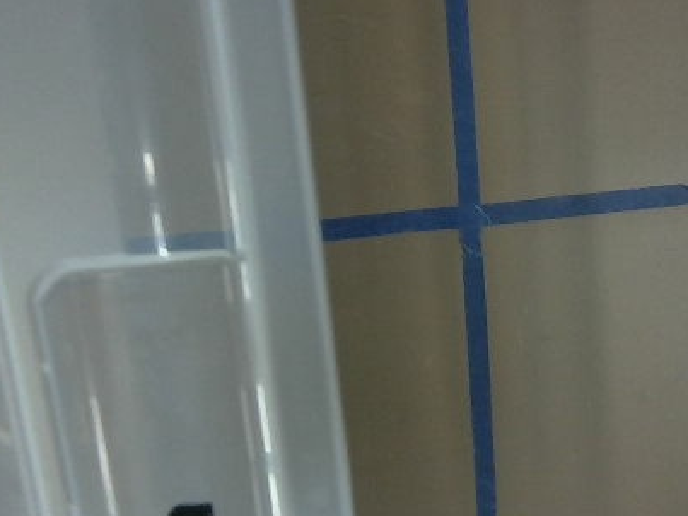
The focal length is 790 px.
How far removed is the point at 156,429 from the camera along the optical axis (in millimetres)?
356

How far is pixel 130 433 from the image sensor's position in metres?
0.355

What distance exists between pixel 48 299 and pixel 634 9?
0.913 ft

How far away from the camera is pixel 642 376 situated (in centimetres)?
37.4

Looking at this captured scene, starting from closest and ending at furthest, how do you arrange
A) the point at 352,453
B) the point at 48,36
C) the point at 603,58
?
the point at 48,36 → the point at 603,58 → the point at 352,453

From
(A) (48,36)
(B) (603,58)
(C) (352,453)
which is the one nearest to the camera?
(A) (48,36)

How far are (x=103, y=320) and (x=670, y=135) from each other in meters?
0.261

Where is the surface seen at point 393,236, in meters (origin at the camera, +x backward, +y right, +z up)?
(-0.347, 0.022, 0.009)

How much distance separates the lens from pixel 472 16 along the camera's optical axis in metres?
0.330

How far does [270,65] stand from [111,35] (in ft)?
0.207

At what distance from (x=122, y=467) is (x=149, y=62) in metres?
0.175

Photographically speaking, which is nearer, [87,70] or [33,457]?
[87,70]

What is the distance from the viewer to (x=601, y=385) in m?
0.372

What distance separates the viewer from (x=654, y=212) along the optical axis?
356mm

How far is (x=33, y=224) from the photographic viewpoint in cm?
33.1

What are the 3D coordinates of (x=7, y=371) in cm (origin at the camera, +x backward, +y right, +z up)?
(-34.3, -14.0, -4.7)

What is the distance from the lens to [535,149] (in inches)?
13.57

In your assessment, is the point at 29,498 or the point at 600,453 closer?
the point at 29,498

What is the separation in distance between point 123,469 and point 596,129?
25.7cm

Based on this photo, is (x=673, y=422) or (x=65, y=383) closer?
(x=65, y=383)

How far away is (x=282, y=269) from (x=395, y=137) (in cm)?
7.5

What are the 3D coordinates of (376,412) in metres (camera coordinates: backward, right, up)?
(-0.364, 0.015, -0.070)

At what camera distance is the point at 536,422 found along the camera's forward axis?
37.3cm
